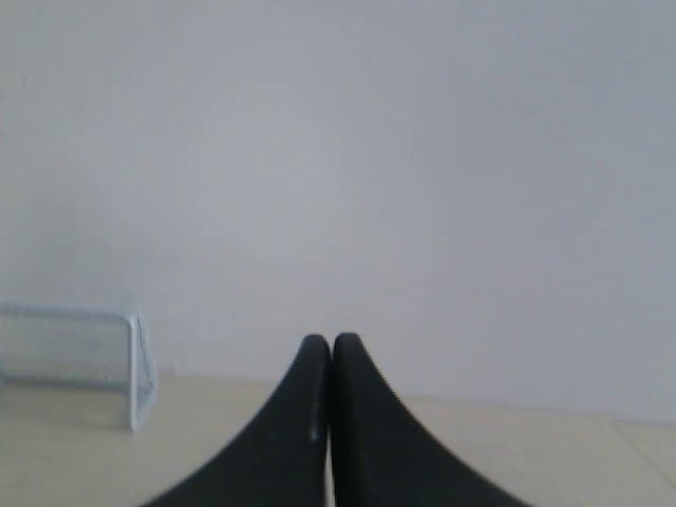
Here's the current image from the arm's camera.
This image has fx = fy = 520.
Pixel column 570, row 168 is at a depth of sixty-three centimetres.
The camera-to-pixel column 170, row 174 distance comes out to sixty-six centimetres.
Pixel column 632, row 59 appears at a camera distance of sixty centimetres.
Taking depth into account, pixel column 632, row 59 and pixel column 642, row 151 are eleven centimetres apart.
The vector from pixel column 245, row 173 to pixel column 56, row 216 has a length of twenty-five centimetres.
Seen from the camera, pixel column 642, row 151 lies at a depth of sixty-two centimetres.
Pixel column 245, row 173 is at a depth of sixty-five centimetres.
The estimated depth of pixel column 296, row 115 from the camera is sixty-four centimetres.
